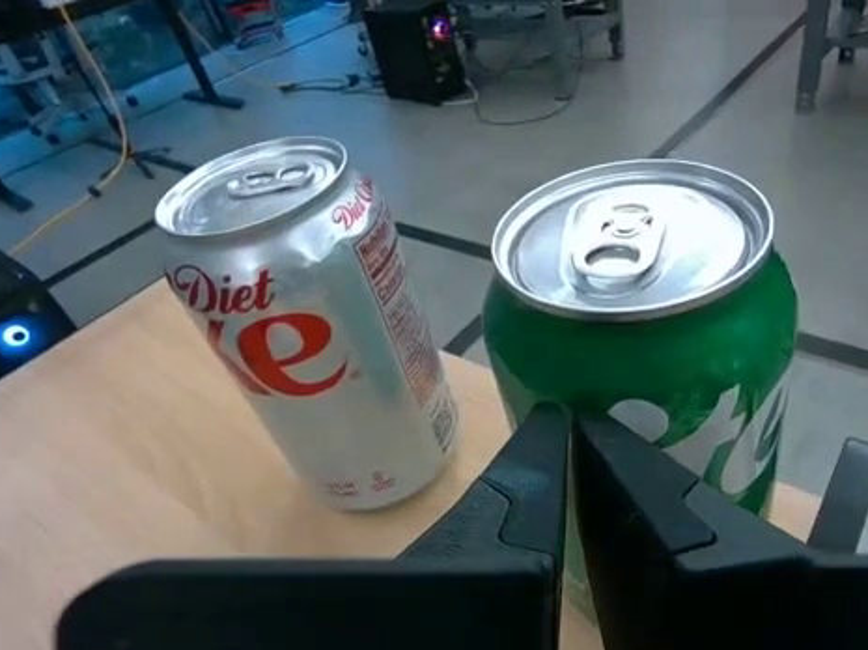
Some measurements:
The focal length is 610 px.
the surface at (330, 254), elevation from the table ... 10.7 cm.
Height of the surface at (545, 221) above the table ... 12.3 cm.
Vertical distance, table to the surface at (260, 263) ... 11.2 cm.
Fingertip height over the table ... 10.3 cm.
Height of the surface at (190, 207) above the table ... 12.2 cm.
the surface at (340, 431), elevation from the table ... 4.9 cm.
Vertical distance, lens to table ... 18.9 cm.
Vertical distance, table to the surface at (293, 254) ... 11.2 cm.
